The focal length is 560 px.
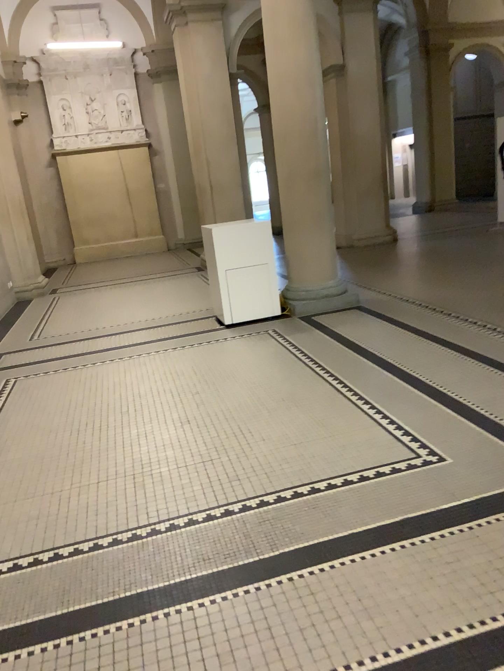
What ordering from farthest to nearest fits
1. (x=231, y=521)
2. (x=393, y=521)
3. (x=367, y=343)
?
(x=367, y=343) → (x=231, y=521) → (x=393, y=521)

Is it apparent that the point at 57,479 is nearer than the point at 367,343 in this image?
Yes

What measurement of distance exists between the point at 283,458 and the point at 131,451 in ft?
2.91

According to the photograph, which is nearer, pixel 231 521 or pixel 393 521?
pixel 393 521

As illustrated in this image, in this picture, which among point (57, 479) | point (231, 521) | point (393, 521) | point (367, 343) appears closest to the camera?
point (393, 521)

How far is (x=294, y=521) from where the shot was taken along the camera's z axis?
7.54ft

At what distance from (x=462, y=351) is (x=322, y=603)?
2652 mm

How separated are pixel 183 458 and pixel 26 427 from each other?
1327mm

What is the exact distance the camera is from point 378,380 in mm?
3705

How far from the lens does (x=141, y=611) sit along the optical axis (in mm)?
1913

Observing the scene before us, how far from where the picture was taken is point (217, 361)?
456 cm

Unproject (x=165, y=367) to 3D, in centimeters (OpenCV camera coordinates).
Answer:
(-72, 28, 462)

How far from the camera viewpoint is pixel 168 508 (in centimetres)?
251

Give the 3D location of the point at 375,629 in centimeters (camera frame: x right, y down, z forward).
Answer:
(37, 90, 170)

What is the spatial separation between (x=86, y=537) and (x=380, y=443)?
1468mm

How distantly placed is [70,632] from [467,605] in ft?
4.20

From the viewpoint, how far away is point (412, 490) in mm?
2400

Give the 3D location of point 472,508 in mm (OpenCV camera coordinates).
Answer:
(867, 692, 2215)

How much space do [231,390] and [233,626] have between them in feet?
7.10

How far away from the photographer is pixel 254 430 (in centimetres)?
320

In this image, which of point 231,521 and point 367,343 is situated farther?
point 367,343

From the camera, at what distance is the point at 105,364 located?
194 inches

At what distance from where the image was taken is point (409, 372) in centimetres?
376
